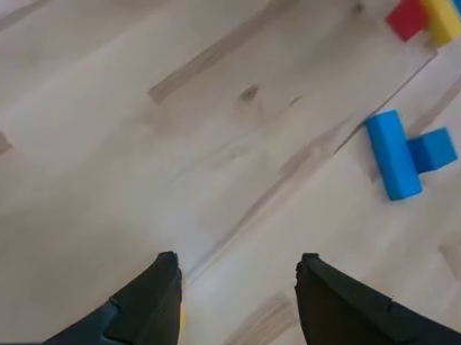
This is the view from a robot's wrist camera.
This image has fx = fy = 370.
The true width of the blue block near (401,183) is 1 in.
